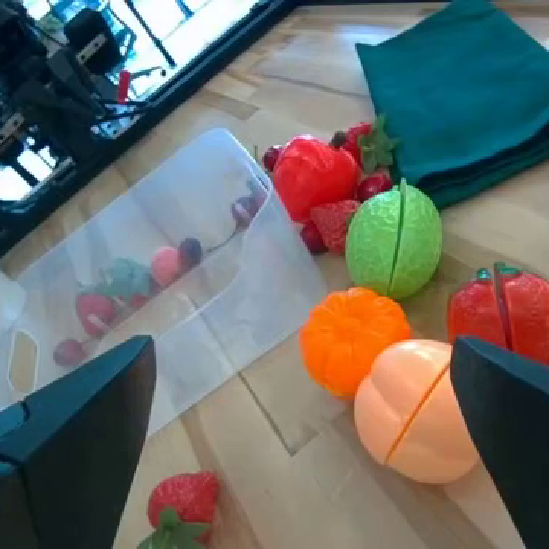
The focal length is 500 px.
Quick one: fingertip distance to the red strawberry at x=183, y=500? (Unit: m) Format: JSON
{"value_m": 0.150}
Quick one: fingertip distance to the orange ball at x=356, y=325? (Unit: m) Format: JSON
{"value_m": 0.119}
